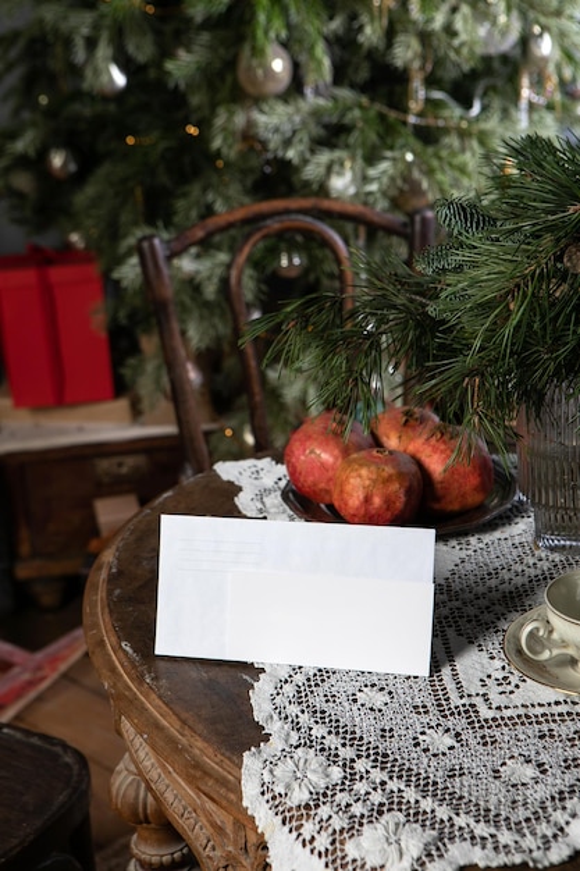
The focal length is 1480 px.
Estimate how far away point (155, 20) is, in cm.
221.6
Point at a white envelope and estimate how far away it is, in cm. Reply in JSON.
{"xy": [296, 593], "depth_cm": 121.1}
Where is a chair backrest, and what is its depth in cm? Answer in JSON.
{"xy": [260, 228], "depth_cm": 184.8}
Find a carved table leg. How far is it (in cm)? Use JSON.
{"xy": [148, 824], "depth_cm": 149.4}
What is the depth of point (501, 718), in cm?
115.6
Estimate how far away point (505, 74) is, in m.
2.388
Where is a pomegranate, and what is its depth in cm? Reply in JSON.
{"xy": [321, 452], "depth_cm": 136.8}
